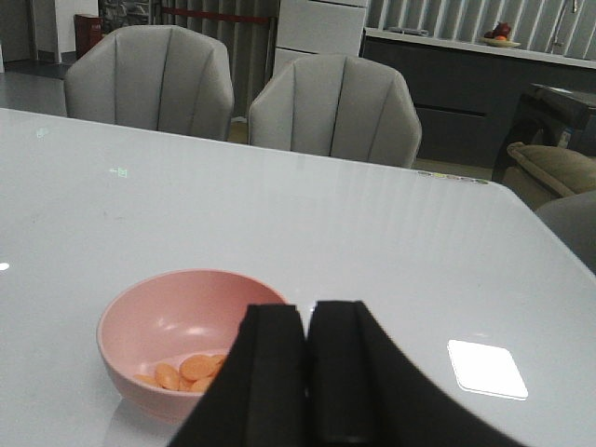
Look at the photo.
The range from the camera to the spot at pixel <562, 156> is 1480 mm.
In this image, the depth of the spot at pixel <346, 61> is roughly 1350 mm.
As for the spot at pixel <184, 342> and the spot at pixel <305, 74>, the farther away is the spot at pixel <305, 74>.
Between the spot at pixel <480, 314> and the spot at pixel <229, 390>, the one that lies farther from the camera is the spot at pixel <480, 314>.
From where the picture was taken, the spot at pixel <328, 237> is about 599 mm away.
As the crow flies, the spot at pixel <229, 390> to the spot at pixel <328, 237> is 519 mm.
